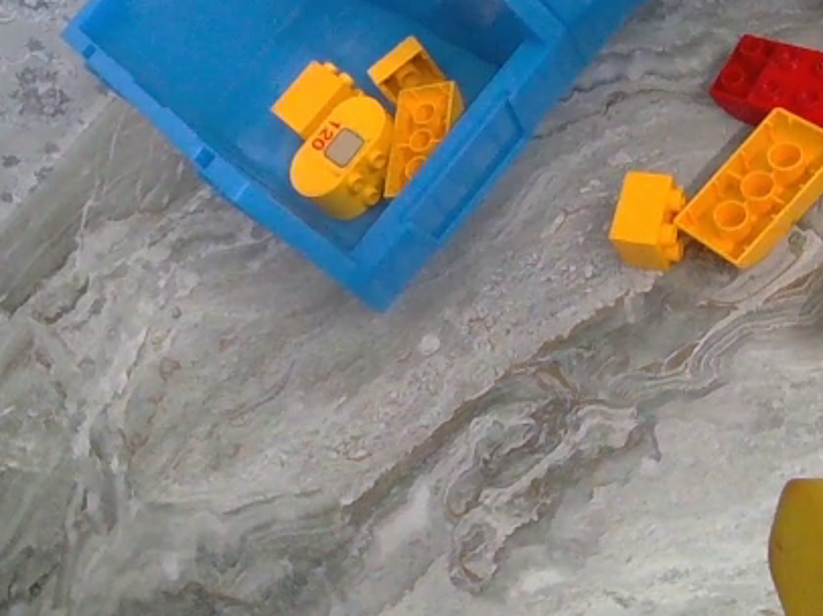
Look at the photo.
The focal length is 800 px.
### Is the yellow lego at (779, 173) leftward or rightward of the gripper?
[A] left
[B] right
[B]

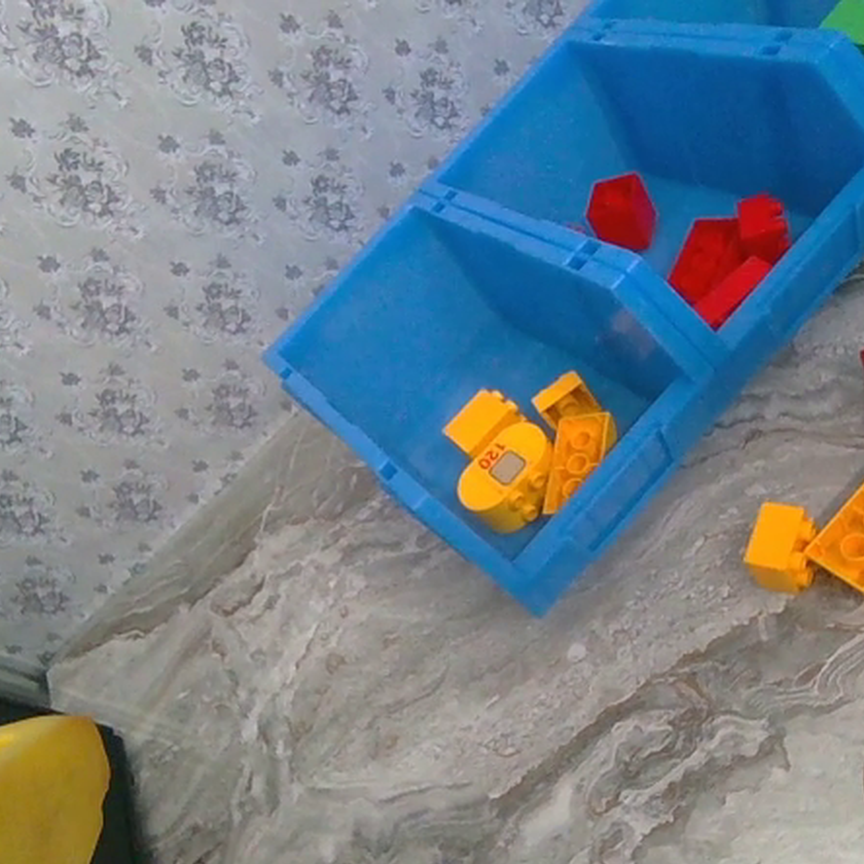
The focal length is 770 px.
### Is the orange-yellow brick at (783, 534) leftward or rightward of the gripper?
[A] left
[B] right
[B]

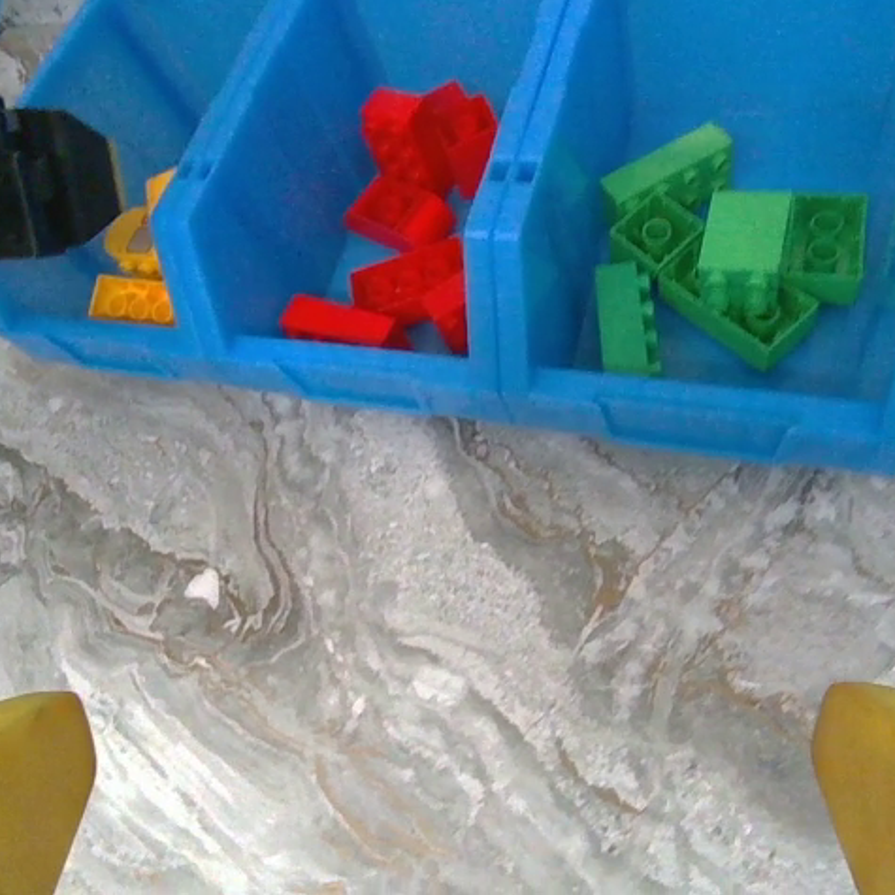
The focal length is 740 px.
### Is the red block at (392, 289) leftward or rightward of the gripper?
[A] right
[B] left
[B]

